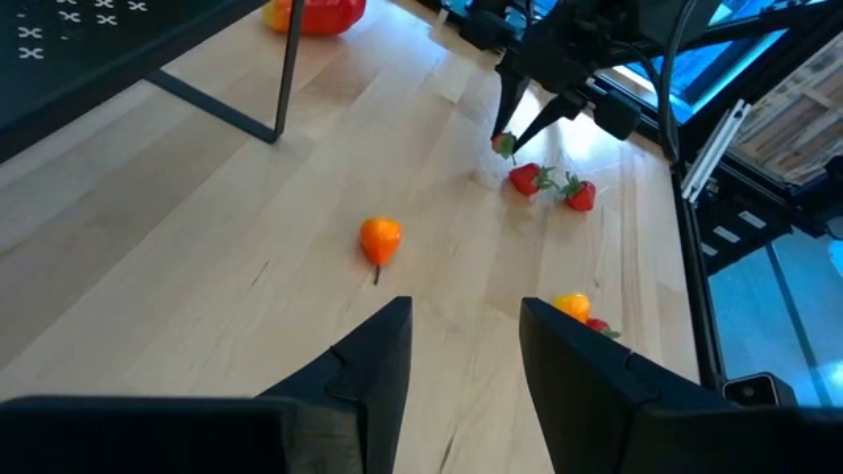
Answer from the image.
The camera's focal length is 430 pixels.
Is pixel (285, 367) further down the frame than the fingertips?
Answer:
yes
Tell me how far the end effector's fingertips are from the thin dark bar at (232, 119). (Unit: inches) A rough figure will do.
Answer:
about 13 inches
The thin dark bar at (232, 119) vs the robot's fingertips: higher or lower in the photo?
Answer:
higher
